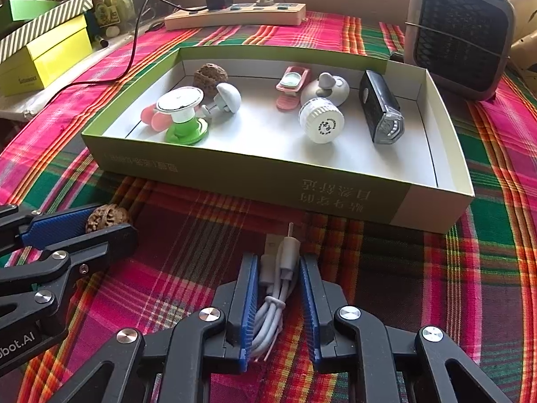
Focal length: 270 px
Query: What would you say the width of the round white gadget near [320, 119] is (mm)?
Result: Something like 30 millimeters.
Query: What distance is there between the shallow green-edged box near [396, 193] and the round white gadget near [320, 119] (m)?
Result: I get 0.072 meters.
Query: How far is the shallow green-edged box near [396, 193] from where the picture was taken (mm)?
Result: About 119 millimeters.
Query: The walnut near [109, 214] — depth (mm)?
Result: Roughly 129 millimeters.
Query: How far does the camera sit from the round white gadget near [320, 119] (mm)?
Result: It's about 165 millimeters away.
